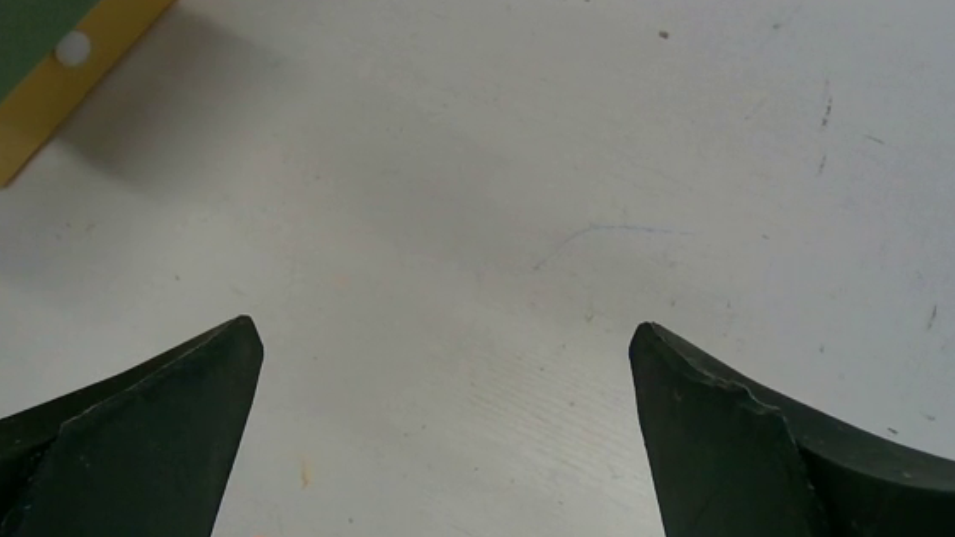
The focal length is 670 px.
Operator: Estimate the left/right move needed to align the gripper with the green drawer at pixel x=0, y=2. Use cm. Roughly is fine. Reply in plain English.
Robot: Laterally, the green drawer at pixel x=0, y=2 lies away from the gripper tips by 16 centimetres left.
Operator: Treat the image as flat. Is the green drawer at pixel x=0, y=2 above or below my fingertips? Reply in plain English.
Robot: In the image, the green drawer at pixel x=0, y=2 is above the fingertips.
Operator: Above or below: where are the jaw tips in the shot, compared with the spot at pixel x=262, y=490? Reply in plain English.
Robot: In the shot, the jaw tips are above the spot at pixel x=262, y=490.
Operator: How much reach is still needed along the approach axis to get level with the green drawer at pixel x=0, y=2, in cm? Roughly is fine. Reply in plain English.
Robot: For the fingertips to be even with the green drawer at pixel x=0, y=2, the arm must advance 14 centimetres.
